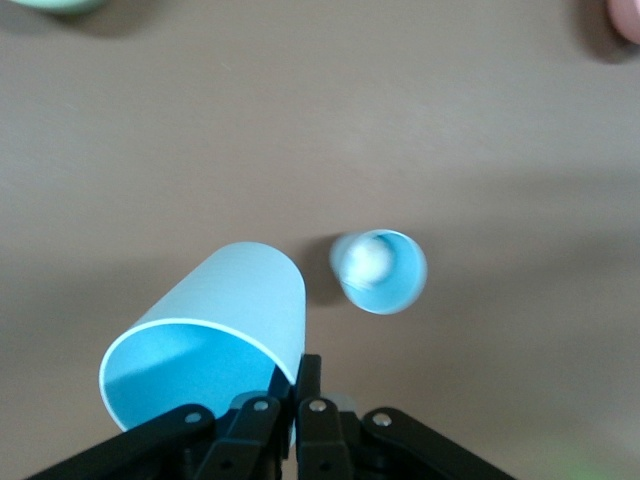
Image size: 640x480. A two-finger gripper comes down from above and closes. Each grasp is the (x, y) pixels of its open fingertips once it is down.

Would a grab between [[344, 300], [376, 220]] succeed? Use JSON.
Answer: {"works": true}

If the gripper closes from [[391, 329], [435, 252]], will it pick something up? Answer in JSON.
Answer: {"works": false, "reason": "slips"}

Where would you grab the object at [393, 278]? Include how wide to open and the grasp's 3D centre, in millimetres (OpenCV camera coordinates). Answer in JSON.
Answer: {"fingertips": [[340, 295], [383, 225]], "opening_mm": 90, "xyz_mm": [42, 18, 424]}

